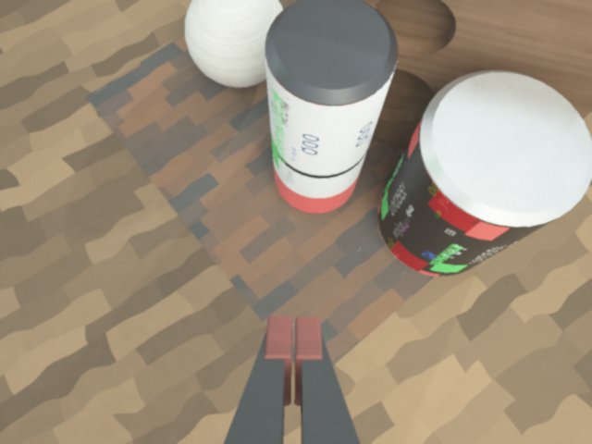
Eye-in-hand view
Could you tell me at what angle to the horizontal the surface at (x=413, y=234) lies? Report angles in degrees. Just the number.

90

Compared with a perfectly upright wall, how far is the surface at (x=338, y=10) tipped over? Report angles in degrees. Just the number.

90

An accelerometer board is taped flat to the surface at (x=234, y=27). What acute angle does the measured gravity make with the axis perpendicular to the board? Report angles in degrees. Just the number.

36

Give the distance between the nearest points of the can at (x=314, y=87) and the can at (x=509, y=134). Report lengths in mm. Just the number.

18

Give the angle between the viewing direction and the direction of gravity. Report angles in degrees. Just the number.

18

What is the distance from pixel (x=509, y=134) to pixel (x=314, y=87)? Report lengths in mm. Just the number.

87

